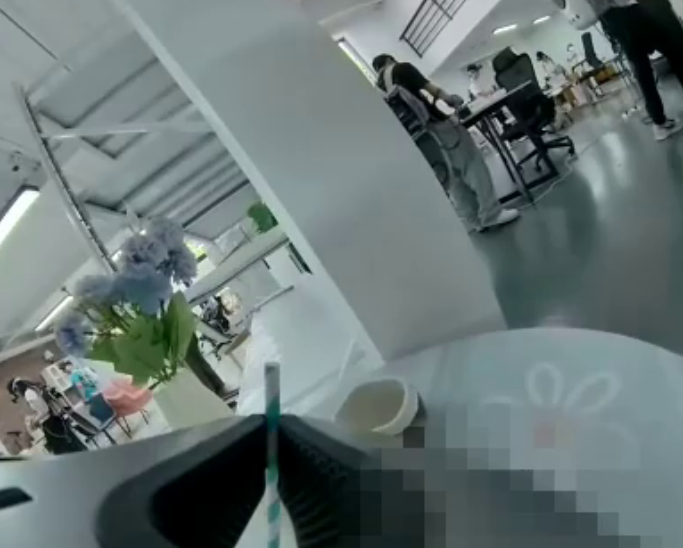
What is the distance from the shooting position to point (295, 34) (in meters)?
0.37

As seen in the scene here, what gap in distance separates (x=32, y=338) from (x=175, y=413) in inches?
218.62

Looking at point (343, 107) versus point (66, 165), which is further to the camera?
point (66, 165)

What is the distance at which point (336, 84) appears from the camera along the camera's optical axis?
0.40 metres

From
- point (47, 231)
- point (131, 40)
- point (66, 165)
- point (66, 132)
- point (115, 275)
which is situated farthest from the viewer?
point (47, 231)

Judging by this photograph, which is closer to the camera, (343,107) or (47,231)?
(343,107)

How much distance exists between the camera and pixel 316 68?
385 mm

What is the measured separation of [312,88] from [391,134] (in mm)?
147

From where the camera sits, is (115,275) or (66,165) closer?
(115,275)

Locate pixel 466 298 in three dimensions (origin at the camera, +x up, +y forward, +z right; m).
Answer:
(-0.044, 0.488, 0.226)

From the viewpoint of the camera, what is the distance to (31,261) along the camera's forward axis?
1.92 metres

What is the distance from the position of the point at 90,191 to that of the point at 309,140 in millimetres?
664

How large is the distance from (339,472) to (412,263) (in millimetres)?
406

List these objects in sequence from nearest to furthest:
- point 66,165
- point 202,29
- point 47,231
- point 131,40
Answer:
1. point 202,29
2. point 131,40
3. point 66,165
4. point 47,231

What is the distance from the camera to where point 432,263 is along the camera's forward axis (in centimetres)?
46.2

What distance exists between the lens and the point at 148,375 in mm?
209

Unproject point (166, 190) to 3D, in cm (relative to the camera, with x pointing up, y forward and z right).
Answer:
(33.6, 86.9, -66.0)

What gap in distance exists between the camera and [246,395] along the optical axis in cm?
90.0

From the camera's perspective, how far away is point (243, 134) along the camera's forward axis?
367mm

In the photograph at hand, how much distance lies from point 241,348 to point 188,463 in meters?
1.54

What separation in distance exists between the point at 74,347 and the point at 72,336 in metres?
0.01

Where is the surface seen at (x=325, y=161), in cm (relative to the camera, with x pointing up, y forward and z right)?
(17.3, 40.1, -2.0)

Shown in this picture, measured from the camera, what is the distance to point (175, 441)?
0.227ft
